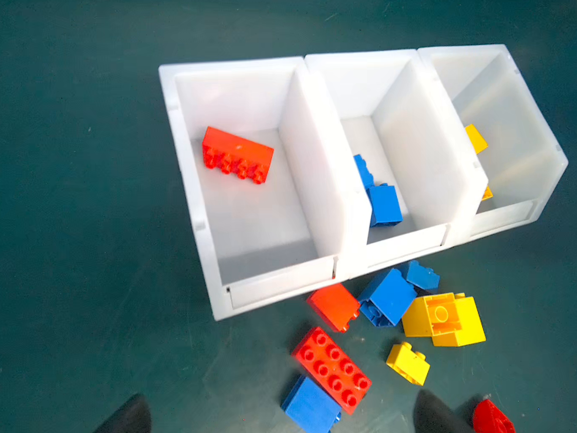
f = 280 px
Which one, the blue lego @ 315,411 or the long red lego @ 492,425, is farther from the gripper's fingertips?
The long red lego
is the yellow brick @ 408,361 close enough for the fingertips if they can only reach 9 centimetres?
No
